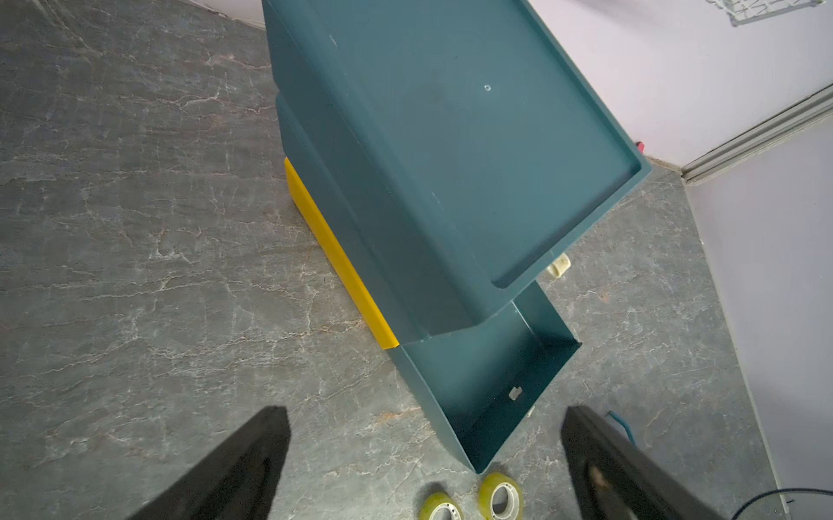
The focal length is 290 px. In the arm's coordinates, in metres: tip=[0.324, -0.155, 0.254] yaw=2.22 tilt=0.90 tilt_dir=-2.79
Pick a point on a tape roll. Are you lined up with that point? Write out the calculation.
Tape roll: at (499, 482)
Where the gripper would land if lowered vertically: (340, 393)
Error right in the picture: about 0.172 m
Error up in the picture: about -0.083 m
Picture right, in the arm's axes = (cos(yaw), sin(yaw)) = (cos(2.22), sin(2.22)) = (-0.605, 0.797)
Picture up, in the arm's axes = (-sin(yaw), cos(yaw)) = (-0.797, -0.605)
Move = error right * picture right + error up * picture up = 0.172 * (-0.605, 0.797) + (-0.083) * (-0.797, -0.605) = (-0.038, 0.187) m
Goal = tip + move = (0.324, -0.155) + (-0.038, 0.187) = (0.286, 0.032) m
Distance to move = sqrt((-0.038)^2 + 0.187^2) = 0.191 m
Lined up (within 0.02 m)? 0.191 >= 0.02, so no
